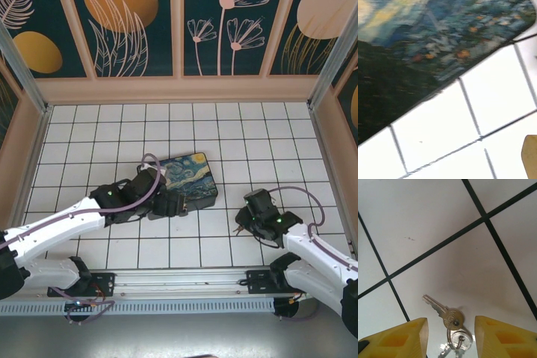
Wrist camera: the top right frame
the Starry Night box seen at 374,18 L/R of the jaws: left
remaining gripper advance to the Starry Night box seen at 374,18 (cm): 9.1
